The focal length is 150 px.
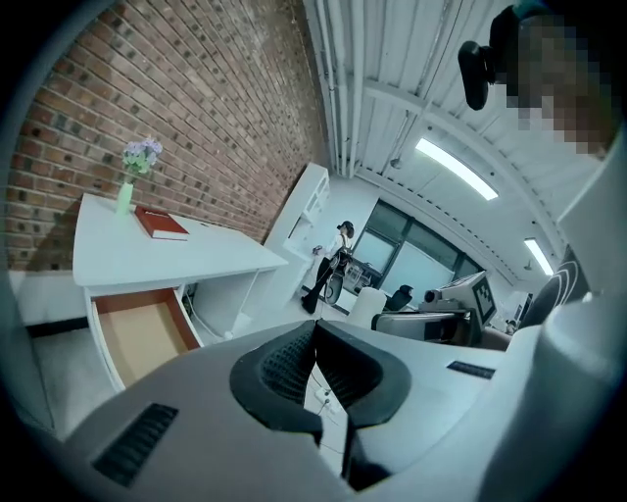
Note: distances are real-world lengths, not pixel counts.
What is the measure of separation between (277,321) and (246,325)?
57.3 centimetres

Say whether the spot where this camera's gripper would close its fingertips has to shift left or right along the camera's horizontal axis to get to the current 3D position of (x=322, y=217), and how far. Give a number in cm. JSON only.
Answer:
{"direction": "right", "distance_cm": 19.0}

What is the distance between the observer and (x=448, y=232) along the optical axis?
116.28 inches

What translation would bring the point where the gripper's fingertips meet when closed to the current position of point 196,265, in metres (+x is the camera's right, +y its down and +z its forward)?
(-0.447, 0.013, 0.357)

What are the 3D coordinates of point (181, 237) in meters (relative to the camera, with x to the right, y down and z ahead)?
(-0.589, -0.043, 0.532)

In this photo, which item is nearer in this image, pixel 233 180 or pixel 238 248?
pixel 238 248

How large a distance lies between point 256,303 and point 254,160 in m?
1.35

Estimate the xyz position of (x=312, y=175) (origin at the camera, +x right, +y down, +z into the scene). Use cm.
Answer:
(-2.5, -101.7, 195.6)

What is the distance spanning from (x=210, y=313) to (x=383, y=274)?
11.232 ft

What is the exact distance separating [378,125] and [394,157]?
682 millimetres

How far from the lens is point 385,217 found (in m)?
3.42

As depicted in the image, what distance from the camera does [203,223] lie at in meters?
0.99

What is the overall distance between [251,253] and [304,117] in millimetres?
1620

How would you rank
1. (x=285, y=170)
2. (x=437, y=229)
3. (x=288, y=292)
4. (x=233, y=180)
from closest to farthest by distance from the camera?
(x=233, y=180)
(x=285, y=170)
(x=288, y=292)
(x=437, y=229)

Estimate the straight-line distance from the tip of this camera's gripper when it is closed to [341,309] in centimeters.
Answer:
384.8

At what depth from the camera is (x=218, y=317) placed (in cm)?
102.7

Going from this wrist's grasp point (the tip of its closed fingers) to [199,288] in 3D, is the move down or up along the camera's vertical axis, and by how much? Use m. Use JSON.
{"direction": "down", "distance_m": 0.302}

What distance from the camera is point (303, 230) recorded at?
2.71 metres

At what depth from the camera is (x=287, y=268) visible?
1972 mm

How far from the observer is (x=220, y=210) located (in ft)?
3.73

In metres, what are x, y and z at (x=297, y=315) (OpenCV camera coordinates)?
(-0.256, 1.056, 2.173)

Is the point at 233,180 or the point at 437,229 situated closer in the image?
the point at 233,180

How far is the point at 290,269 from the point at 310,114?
1.99 metres

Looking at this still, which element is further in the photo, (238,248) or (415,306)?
(415,306)

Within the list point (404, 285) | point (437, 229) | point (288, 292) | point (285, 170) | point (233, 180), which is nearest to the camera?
point (233, 180)

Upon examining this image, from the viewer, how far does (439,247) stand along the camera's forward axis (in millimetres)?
3176

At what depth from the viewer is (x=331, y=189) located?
3220 millimetres
